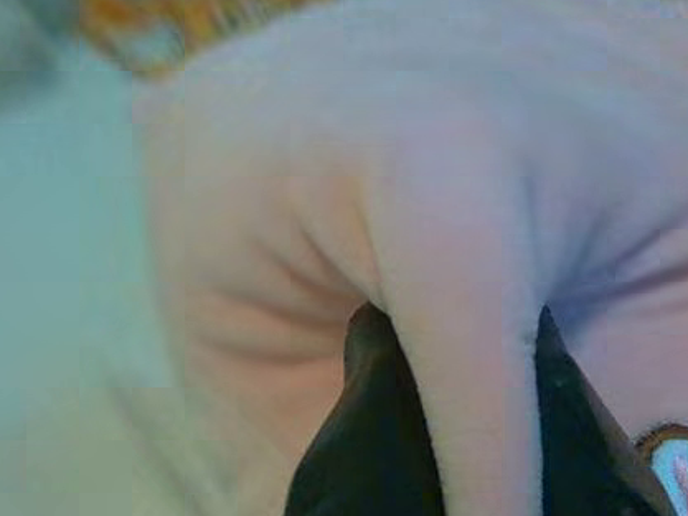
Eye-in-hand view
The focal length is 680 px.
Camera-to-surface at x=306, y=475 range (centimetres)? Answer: I'd say 6.3 centimetres.
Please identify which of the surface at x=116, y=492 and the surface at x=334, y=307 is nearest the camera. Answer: The surface at x=334, y=307 is closer to the camera.
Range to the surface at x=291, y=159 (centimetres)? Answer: It's roughly 10.3 centimetres from the lens.
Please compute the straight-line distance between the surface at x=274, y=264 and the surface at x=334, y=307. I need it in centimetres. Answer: It comes to 1.2 centimetres.
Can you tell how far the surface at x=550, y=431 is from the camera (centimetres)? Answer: About 6.1 centimetres.
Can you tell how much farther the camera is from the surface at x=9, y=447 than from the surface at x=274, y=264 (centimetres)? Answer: By about 27.0 centimetres.
